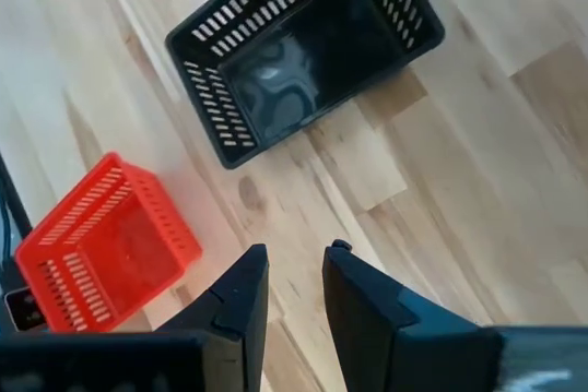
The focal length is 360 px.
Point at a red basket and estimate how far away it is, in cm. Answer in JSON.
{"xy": [112, 247], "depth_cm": 35.0}
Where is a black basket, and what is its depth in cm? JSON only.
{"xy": [277, 58], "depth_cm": 28.1}
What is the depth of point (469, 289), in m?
0.239
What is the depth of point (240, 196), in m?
0.298
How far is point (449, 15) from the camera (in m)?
0.235
